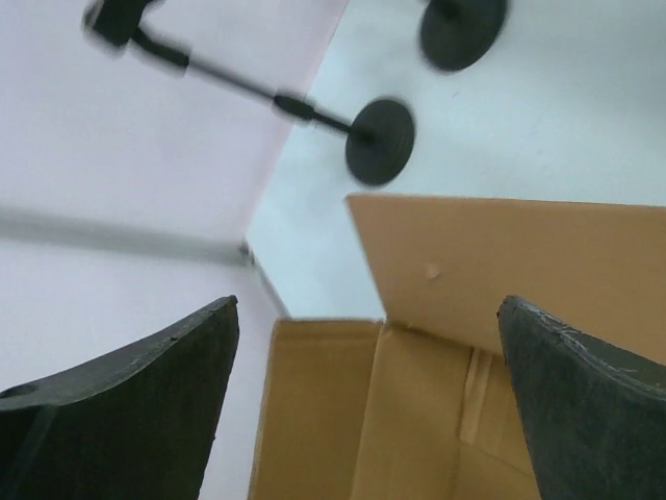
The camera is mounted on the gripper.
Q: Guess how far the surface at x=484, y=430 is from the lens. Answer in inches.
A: 14.3in.
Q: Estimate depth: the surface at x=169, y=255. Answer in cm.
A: 75.4cm.
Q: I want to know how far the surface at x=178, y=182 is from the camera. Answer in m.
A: 0.718m.
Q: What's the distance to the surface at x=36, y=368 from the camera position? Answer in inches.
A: 19.1in.
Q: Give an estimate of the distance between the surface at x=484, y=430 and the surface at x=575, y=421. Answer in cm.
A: 30.6cm.
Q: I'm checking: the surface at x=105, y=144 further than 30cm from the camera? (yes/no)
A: Yes.
